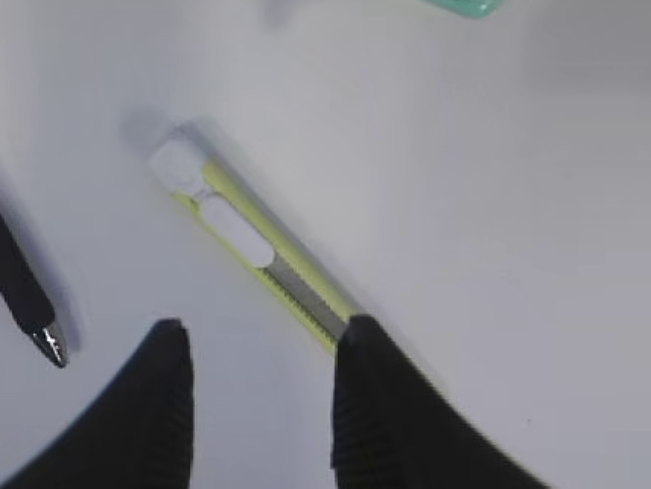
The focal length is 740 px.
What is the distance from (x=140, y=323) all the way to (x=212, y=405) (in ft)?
0.125

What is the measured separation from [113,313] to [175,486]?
0.146 m

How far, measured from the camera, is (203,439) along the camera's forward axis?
0.852 feet

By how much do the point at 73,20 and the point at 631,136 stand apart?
0.166m

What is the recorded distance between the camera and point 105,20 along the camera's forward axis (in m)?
0.203

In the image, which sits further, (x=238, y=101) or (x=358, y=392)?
(x=238, y=101)

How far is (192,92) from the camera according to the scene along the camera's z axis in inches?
8.37

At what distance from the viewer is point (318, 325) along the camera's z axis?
23.8cm

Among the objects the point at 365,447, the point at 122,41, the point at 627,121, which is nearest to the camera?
the point at 365,447

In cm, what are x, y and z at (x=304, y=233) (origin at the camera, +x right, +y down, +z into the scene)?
(-0.6, -0.3, 23.3)

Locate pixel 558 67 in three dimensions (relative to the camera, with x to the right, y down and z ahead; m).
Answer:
(0.067, -0.051, 0.218)

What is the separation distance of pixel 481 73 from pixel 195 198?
0.090m

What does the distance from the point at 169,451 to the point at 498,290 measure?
0.168 metres

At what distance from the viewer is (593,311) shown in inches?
9.83

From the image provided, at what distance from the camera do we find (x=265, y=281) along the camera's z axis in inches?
9.01

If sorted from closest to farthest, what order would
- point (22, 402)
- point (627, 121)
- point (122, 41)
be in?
point (122, 41) < point (627, 121) < point (22, 402)

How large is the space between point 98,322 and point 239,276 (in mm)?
49

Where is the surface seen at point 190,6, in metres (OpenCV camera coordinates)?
(-0.038, -0.067, 0.203)

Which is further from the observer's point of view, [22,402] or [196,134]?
[22,402]

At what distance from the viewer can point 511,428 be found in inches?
10.44

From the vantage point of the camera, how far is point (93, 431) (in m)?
0.084

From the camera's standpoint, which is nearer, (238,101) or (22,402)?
(238,101)

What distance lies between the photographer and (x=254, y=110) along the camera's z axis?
0.709 ft
